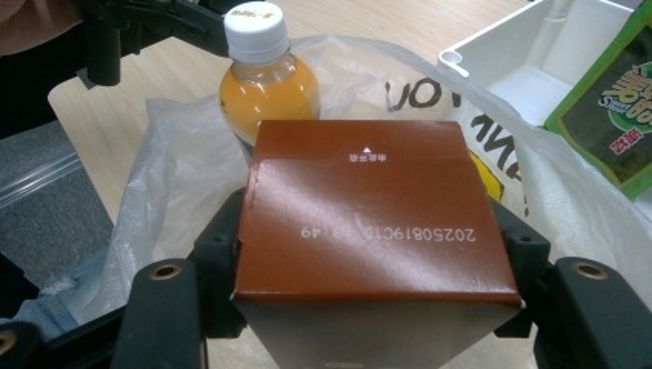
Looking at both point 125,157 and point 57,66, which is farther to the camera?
point 57,66

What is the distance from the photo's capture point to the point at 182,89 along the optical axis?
394 millimetres

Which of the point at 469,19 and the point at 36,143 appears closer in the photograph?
the point at 469,19

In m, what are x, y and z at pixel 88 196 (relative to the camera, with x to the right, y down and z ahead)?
(-0.777, 0.036, 1.086)

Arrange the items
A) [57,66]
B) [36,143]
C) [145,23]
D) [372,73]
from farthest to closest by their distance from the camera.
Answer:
1. [36,143]
2. [57,66]
3. [372,73]
4. [145,23]

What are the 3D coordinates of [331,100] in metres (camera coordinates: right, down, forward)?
(0.005, -0.075, 0.296)

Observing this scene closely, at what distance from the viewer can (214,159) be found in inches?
11.60

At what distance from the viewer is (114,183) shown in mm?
317

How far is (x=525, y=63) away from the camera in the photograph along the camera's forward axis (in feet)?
1.25

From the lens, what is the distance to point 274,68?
0.17 m

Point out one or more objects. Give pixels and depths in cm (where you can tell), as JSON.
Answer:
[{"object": "carton", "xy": [369, 208]}, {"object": "bottle", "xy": [265, 76], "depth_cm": 17.1}]

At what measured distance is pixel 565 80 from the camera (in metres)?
0.37

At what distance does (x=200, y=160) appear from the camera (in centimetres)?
29.0

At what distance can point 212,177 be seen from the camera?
290mm

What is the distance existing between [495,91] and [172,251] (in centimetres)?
35.7

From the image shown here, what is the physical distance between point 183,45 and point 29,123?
1.03 metres

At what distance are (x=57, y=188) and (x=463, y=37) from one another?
4.217ft

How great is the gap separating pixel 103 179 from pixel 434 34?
423 mm
